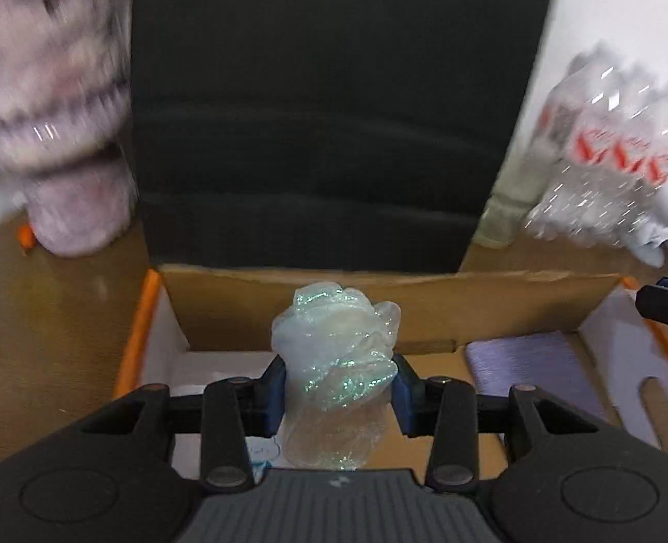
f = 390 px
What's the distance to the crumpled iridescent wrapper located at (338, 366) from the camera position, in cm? 12.1 cm
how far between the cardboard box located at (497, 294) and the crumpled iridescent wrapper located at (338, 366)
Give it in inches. 5.8 in
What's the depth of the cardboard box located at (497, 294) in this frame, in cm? 22.8 cm
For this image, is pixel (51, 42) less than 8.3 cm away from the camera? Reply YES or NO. NO
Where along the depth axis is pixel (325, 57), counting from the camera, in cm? 19.8 cm
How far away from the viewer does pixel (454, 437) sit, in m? 0.072 m
